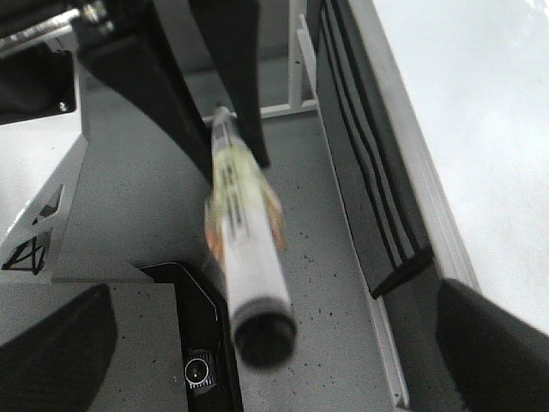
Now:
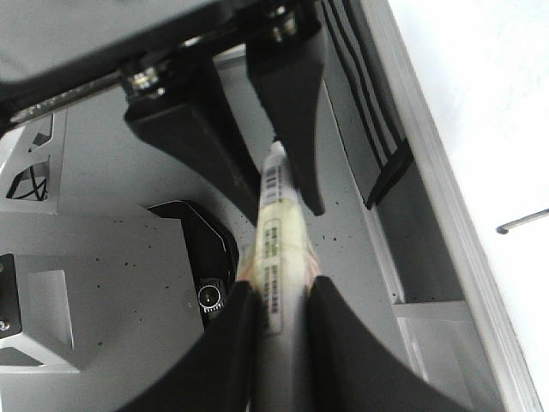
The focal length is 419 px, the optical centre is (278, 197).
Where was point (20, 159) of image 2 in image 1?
[25, 230]
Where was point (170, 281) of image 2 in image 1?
[158, 355]
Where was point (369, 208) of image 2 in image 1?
[375, 297]
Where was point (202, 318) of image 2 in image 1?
[186, 393]
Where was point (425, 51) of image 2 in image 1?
[461, 185]
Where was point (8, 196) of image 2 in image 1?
[5, 266]
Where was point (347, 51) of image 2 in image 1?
[364, 147]
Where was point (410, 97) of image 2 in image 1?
[443, 228]
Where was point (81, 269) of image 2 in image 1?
hidden
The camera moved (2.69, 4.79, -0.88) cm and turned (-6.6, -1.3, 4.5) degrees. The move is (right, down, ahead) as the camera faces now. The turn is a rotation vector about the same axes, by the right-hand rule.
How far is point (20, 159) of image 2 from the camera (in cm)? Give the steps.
Match in image 1: (25, 230)
Lens distortion: small
With the camera's turn undone = (25, 230) rotated by (6.6, 1.3, -4.5) degrees = (40, 201)
Disparity in y = 201 - 159 = 42 px
Pixels from centre = 201 - 197 = 4 px
Depth = (focal length * move down - pixels from centre * move ahead) / disparity = (419 * 4.79 - 4 * (-0.88)) / 42 = (2007.01 - (-3.52)) / 42 = 2010.53 / 42 = 47.9 cm
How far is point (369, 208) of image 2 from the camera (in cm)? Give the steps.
Match in image 1: (375, 297)
Lens distortion: small
With the camera's turn undone = (375, 297) rotated by (6.6, 1.3, -4.5) degrees = (389, 239)
Disparity in y = 239 - 208 = 31 px
Pixels from centre = 239 - 197 = 42 px
Depth = (focal length * move down - pixels from centre * move ahead) / disparity = (419 * 4.79 - 42 * (-0.88)) / 31 = (2007.01 - (-36.96)) / 31 = 2043.97 / 31 = 65.9 cm
